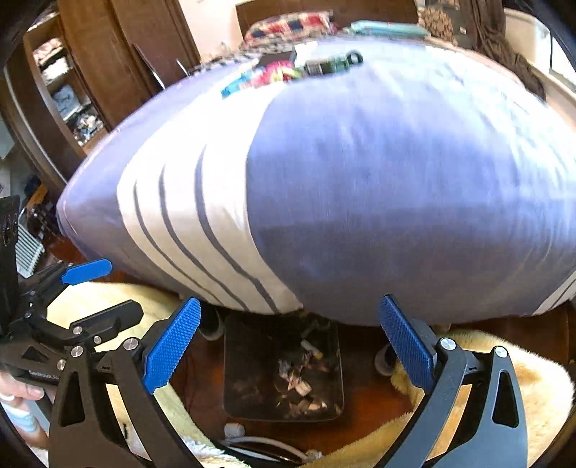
Would you say pixel column 421, row 243 lies more than 10 inches from where the camera is?
A: No
B: Yes
Answer: A: No
Does pixel column 174, row 337 lie beyond 7 inches of the camera?
A: Yes
B: No
Answer: B: No
how far away is pixel column 323, row 261 from the camera in this shot
A: 14 inches
B: 5 inches
C: 7 inches
D: 10 inches
Answer: C: 7 inches
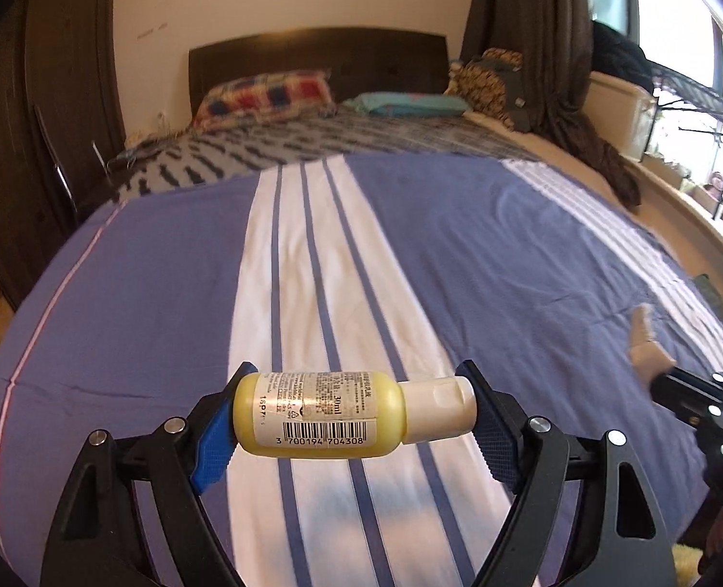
Would you say pixel column 251, row 71 lies more than 80 inches from where the camera is?
A: Yes
B: No
Answer: B: No
Does pixel column 308, row 177 lie beyond 40 inches of the camera?
A: Yes
B: No
Answer: B: No
how far away is pixel column 366, row 39 from the camera in this shot
A: 47 inches
B: 84 inches
Answer: A: 47 inches
